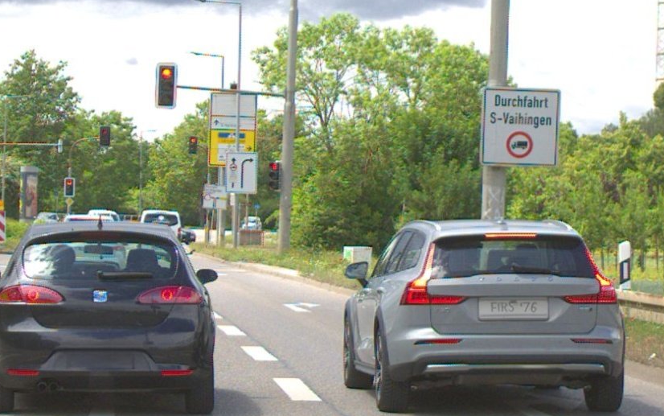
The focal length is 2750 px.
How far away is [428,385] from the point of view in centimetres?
2030

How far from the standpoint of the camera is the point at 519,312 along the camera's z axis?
65.5 ft

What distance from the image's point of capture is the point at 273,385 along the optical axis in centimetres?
2448

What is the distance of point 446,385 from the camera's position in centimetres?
2059

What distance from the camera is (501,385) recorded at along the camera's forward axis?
65.9 feet

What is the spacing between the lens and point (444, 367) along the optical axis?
65.6ft

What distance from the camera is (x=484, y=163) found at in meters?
49.6

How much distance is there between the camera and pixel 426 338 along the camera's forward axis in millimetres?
20069

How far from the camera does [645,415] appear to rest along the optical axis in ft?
67.9

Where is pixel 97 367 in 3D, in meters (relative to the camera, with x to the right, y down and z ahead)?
(-1.65, 1.11, 19.33)

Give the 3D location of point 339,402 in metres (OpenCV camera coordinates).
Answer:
(0.06, 1.57, 22.37)

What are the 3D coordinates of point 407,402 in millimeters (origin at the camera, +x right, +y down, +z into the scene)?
(570, 1448, 20636)
